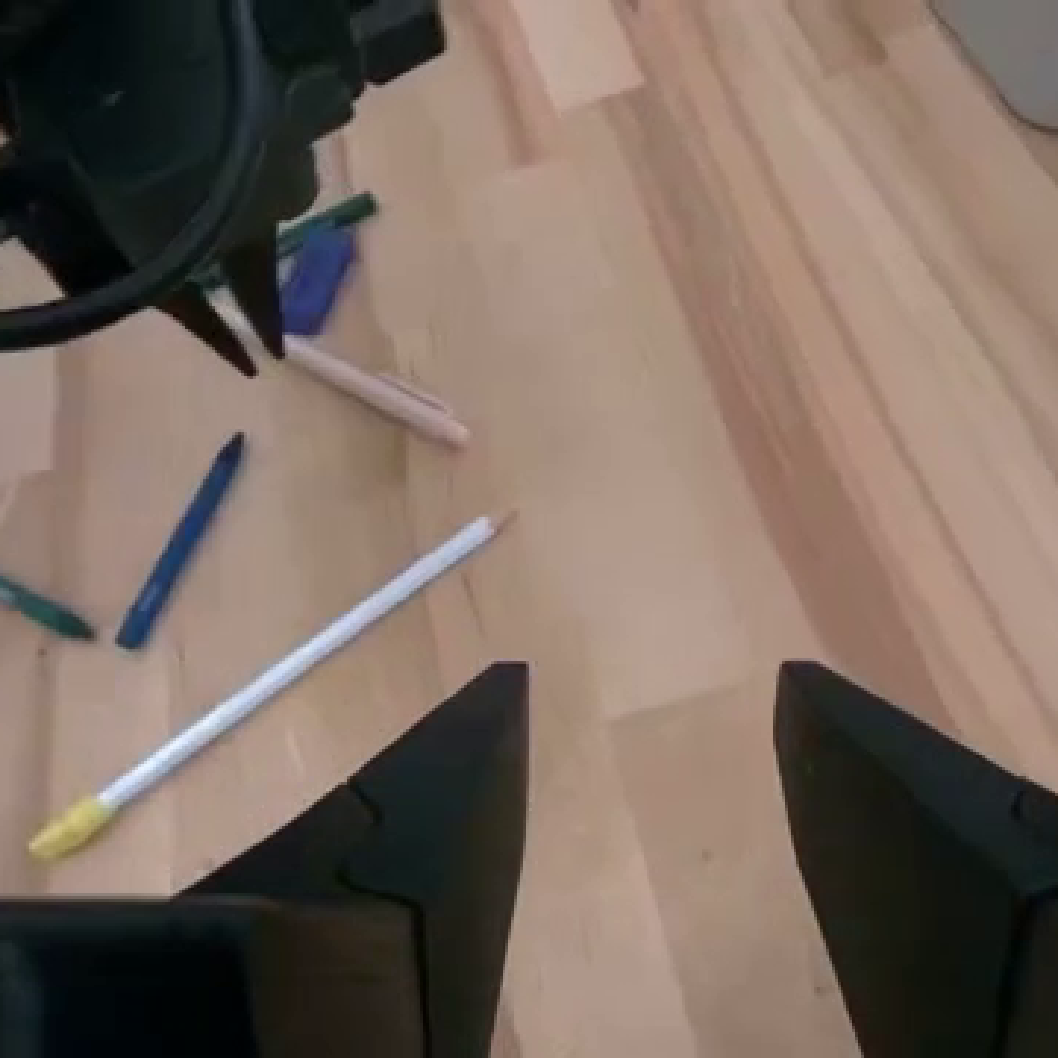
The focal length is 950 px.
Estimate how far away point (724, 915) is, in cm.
25.1
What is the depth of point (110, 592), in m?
0.338
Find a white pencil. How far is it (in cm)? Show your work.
Pixel: (86, 818)
Endpoints: (35, 856), (487, 518)
Span in pixels = √((487 − 35)² + (856 − 518)²) = 564 px
True span ≈ 17.6 cm
Depth = focal length × true span / span in pixels = 950 × 17.6 / 564 = 29.6 cm
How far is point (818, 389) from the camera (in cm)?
32.2
